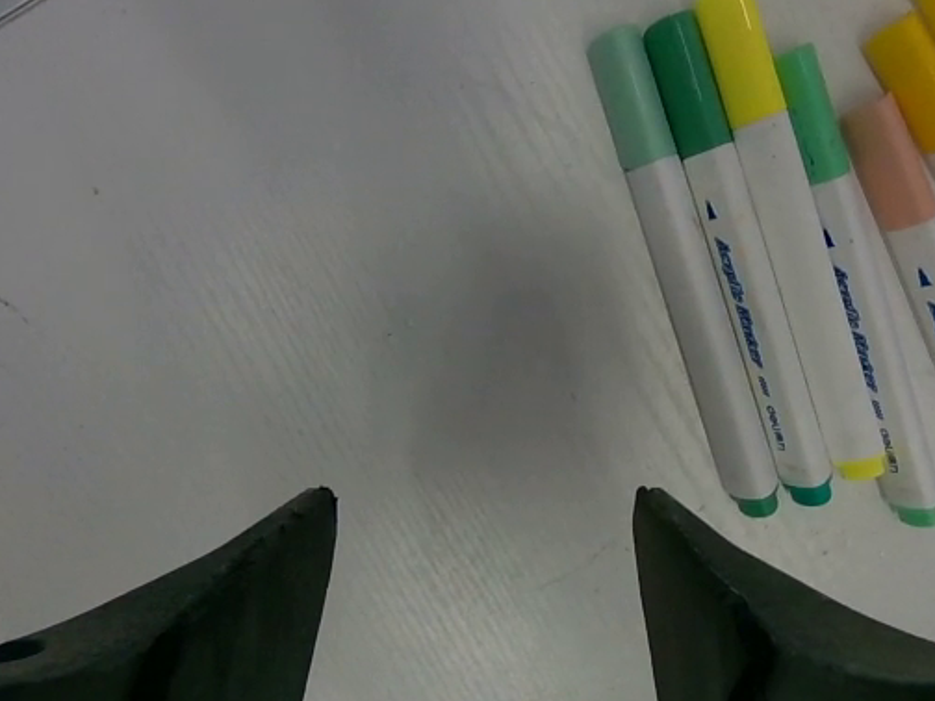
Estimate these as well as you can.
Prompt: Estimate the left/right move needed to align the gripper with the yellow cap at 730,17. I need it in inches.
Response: Best guess: 2.1 in to the right.

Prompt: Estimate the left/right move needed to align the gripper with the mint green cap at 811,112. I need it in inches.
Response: Best guess: 2.8 in to the right.

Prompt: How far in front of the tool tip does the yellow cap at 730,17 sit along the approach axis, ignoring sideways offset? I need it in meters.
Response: I'd say 0.085 m.

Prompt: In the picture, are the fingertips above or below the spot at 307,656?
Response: In the picture, the fingertips are above the spot at 307,656.

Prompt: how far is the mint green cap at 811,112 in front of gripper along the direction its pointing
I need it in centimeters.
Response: Around 7.4 cm forward.

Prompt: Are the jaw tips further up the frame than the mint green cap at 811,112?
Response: No.

